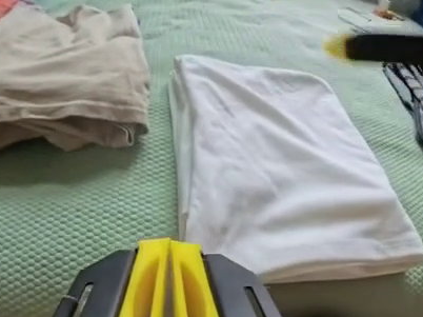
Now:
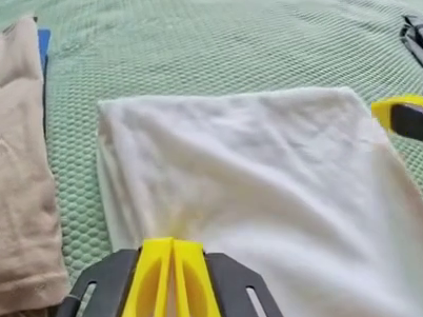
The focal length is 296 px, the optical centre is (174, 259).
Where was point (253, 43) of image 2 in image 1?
[270, 52]
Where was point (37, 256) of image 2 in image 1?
[139, 100]
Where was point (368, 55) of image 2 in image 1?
[350, 71]
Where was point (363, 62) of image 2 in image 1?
[345, 74]
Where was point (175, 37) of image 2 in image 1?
[221, 40]
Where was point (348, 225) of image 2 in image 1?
[309, 135]
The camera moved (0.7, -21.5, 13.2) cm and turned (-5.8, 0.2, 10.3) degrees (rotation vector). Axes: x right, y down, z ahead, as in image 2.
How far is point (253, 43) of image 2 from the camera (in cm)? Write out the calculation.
Match in image 1: (270, 52)
Lens distortion: too large to triangulate
Depth ≈ 32.1 cm
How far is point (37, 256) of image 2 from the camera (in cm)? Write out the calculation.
Match in image 1: (139, 100)
Lens distortion: too large to triangulate
Depth ≈ 17.9 cm
